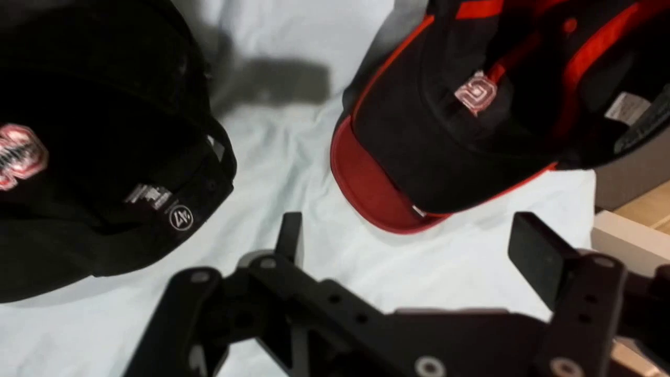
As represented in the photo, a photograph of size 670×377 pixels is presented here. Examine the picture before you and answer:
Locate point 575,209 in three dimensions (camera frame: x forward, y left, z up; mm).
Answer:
(555, -345, -29)

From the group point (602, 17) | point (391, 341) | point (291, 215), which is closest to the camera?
point (391, 341)

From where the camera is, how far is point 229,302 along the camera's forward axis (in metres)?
0.110

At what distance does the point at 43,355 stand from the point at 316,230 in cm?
28.3

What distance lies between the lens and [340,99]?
381 millimetres

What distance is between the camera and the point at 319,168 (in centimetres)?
39.8

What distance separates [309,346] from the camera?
98 millimetres

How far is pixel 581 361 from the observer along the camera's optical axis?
0.071 meters

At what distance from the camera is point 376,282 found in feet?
1.533

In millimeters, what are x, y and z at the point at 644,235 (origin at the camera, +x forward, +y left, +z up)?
(1523, -1219, -180)

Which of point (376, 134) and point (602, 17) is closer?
point (602, 17)

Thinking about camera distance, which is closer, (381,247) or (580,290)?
(580,290)

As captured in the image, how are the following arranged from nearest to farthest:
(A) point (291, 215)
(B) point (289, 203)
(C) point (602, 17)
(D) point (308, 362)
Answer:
(D) point (308, 362)
(A) point (291, 215)
(C) point (602, 17)
(B) point (289, 203)

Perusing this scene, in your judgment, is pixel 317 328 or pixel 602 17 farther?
pixel 602 17

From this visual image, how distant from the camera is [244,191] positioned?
0.379 metres

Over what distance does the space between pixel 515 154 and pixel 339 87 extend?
0.174 m

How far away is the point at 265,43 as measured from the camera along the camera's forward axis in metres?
0.341

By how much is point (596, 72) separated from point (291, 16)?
0.806ft

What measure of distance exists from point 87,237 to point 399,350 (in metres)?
0.305

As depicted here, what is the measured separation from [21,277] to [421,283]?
0.404 meters

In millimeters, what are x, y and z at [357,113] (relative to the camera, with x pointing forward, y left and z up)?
(352, -19, 70)

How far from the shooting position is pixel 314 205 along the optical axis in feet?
1.344

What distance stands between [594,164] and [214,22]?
0.323 meters
